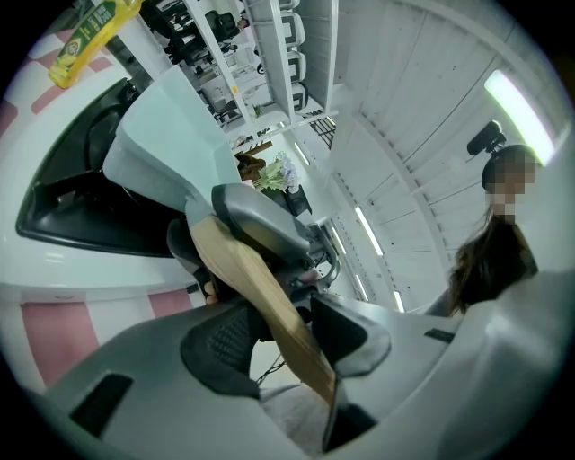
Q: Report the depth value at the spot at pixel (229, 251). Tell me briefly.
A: The spot at pixel (229, 251) lies at roughly 8.2 cm from the camera.
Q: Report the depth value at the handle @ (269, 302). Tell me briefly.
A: The handle @ (269, 302) lies at roughly 8.0 cm from the camera.
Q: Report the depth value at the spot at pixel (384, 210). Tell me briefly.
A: The spot at pixel (384, 210) lies at roughly 262.0 cm from the camera.
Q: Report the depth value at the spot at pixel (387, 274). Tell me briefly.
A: The spot at pixel (387, 274) lies at roughly 329.6 cm from the camera.
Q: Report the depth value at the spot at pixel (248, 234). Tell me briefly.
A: The spot at pixel (248, 234) lies at roughly 9.1 cm from the camera.
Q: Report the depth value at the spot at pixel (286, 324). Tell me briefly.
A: The spot at pixel (286, 324) lies at roughly 7.7 cm from the camera.
